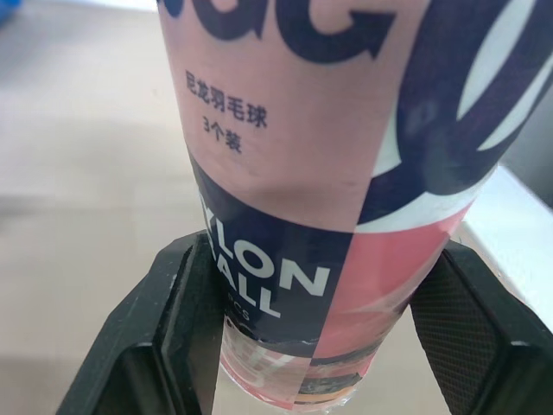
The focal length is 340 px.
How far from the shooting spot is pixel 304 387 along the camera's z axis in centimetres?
8.5

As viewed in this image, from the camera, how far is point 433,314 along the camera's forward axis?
0.074 m

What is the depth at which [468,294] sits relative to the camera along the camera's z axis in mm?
64

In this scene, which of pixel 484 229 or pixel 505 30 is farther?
pixel 484 229

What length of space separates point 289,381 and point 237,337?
0.018 meters

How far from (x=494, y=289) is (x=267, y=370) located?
5.4 cm

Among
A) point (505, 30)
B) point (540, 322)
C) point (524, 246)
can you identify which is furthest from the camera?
point (524, 246)

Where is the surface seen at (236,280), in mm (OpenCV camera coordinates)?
(-8, 14, 66)

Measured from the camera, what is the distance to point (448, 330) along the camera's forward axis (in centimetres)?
6.9

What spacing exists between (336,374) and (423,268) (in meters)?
0.037

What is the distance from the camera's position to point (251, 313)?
0.228 ft

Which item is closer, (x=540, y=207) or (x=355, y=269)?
(x=355, y=269)

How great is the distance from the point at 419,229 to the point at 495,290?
2.4cm

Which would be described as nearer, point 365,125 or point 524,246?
point 365,125

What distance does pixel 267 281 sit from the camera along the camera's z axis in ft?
0.201

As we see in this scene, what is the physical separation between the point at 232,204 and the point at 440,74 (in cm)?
3.5

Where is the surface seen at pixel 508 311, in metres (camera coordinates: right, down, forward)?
(0.041, 0.019, 0.060)

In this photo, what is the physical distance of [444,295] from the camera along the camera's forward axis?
70 mm

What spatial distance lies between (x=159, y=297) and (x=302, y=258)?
0.089 ft

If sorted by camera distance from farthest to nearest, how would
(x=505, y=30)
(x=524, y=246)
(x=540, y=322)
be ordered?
(x=524, y=246) > (x=540, y=322) > (x=505, y=30)

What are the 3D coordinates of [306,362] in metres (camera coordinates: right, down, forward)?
(0.006, 0.035, 0.076)

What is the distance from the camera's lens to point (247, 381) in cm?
9.1

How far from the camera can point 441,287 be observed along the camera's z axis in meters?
0.071
